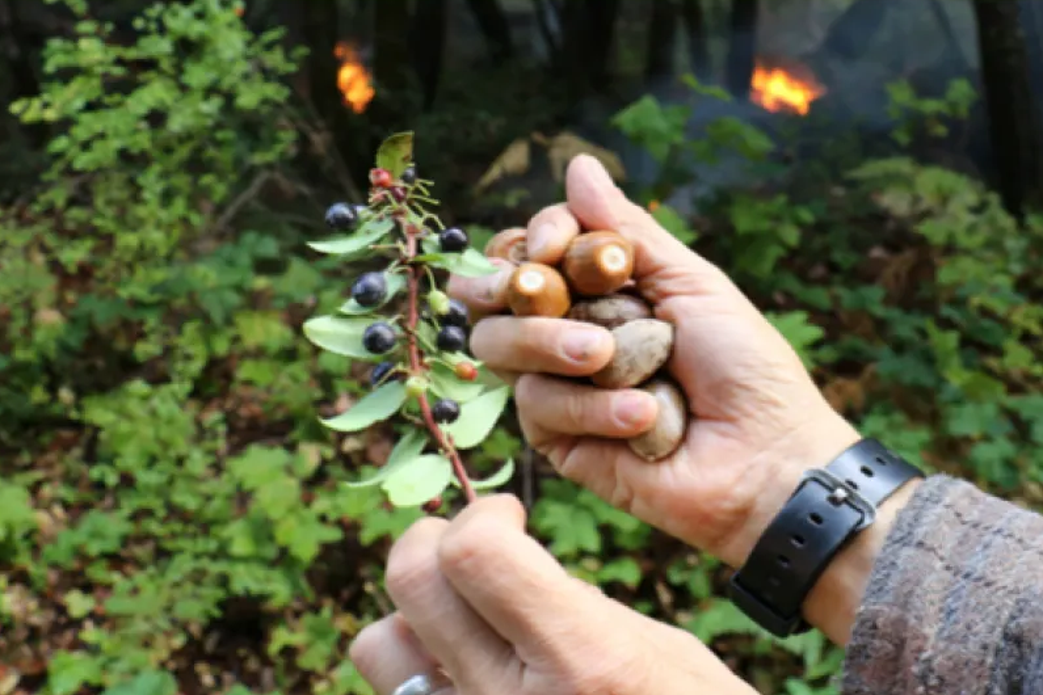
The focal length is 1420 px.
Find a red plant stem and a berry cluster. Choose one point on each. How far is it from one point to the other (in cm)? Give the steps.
Red plant stem: pixel (416, 370), depth: about 40.0 cm
Berry cluster: pixel (409, 333), depth: about 39.6 cm
Gap across the image: about 1.0 cm
Depth gap = 40.0 - 39.6 = 0.4 cm
Distance = sqrt(gap across the image^2 + depth gap^2) = sqrt(1.0^2 + 0.4^2) = 1.1 cm
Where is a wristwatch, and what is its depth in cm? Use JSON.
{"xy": [816, 533], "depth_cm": 43.1}
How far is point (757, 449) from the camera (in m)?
0.467
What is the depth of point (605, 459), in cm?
49.0
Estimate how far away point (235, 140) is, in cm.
64.2
